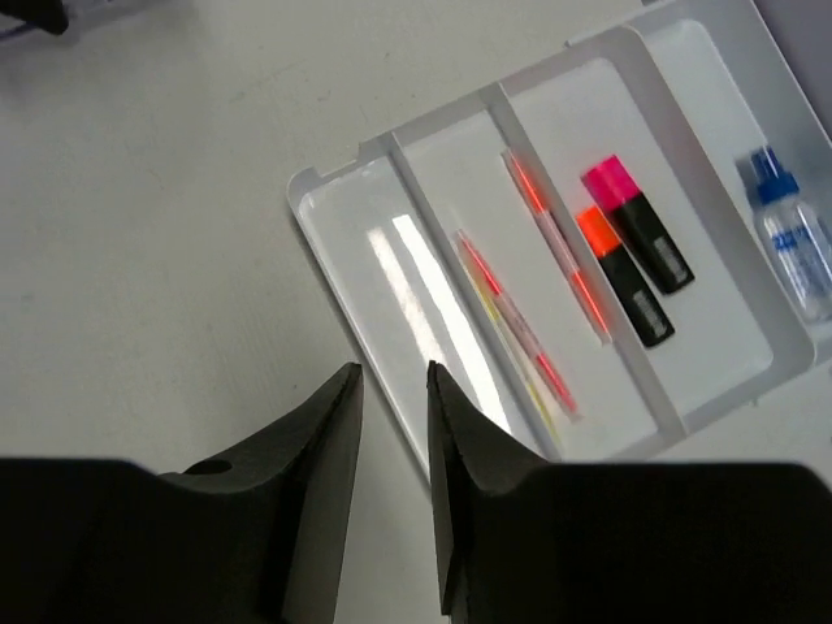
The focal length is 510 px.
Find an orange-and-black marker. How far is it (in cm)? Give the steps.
Position in the image: (654, 328)
Endpoints: (584, 212), (662, 342)
Size in pixels = √((662 − 584)² + (342 − 212)²) = 152 px
True size ≈ 10.3 cm
Distance = focal length × true size / size in pixels = 510 × 10.3 / 152 = 34.6 cm
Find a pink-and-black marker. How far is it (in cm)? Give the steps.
Position in the image: (614, 189)
Endpoints: (597, 165), (683, 287)
Size in pixels = √((683 − 597)² + (287 − 165)²) = 149 px
True size ≈ 10.4 cm
Distance = focal length × true size / size in pixels = 510 × 10.4 / 149 = 35.6 cm
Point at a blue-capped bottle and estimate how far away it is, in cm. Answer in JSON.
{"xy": [793, 233], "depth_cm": 35.3}
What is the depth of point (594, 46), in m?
0.36
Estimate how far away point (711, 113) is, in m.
0.38
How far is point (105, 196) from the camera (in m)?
0.35
